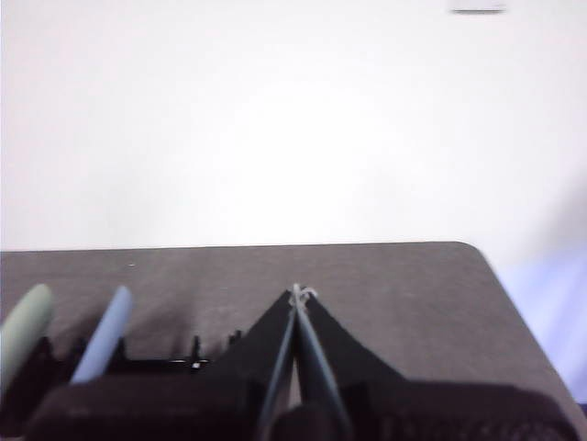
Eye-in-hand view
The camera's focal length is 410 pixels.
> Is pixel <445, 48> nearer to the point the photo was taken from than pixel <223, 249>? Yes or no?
yes
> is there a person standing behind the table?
no, nobody's there
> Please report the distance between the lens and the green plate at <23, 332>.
The camera is separated from the green plate at <23, 332> by 0.508 m.
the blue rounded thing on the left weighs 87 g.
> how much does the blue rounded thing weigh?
it weighs 87 g.
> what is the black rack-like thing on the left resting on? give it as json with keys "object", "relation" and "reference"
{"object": "black rack-like thing", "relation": "on", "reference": "dark grey table"}
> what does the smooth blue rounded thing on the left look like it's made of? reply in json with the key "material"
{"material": "plastic"}
